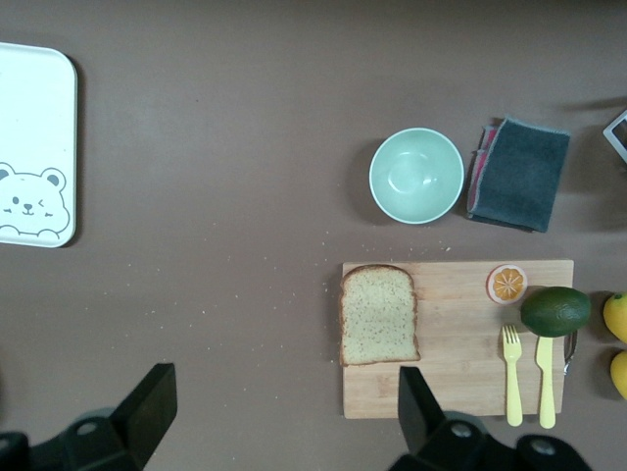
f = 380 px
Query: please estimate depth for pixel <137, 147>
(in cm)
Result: 52.4 cm from the camera.
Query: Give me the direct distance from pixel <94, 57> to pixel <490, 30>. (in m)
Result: Approximately 0.534 m.
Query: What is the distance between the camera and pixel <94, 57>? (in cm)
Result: It's about 50.8 cm away.
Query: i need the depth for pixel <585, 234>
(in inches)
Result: Roughly 21.3 in from the viewpoint.
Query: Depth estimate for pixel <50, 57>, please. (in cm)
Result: Its depth is about 50.5 cm.
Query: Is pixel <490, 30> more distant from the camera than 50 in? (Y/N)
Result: N.
